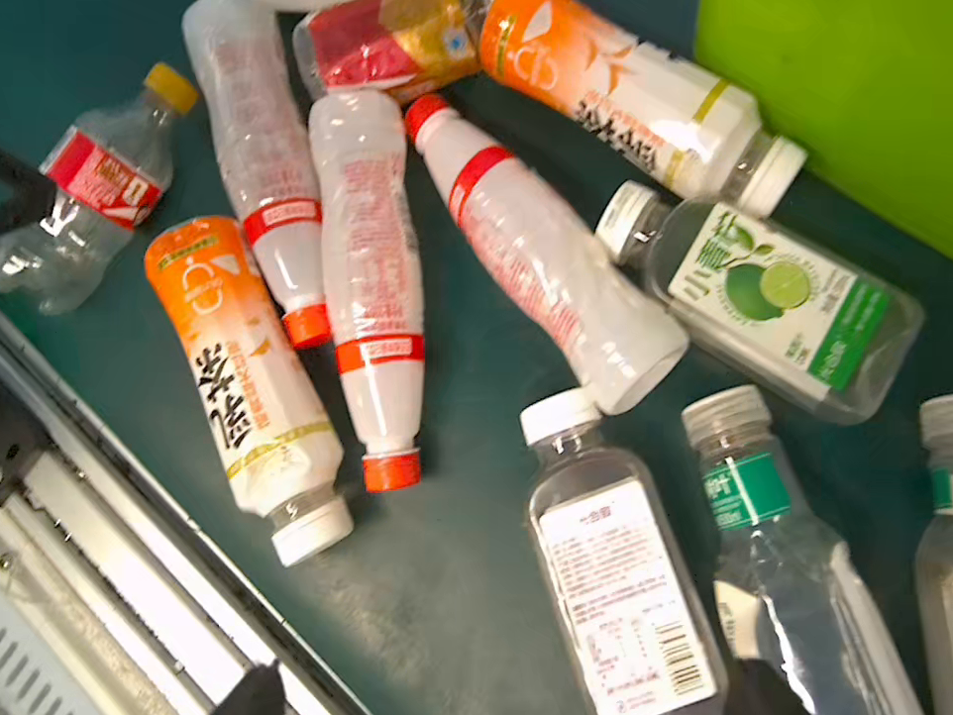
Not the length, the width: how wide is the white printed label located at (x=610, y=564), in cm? Approximately 5 centimetres
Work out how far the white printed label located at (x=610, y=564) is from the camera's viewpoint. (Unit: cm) Approximately 31 centimetres
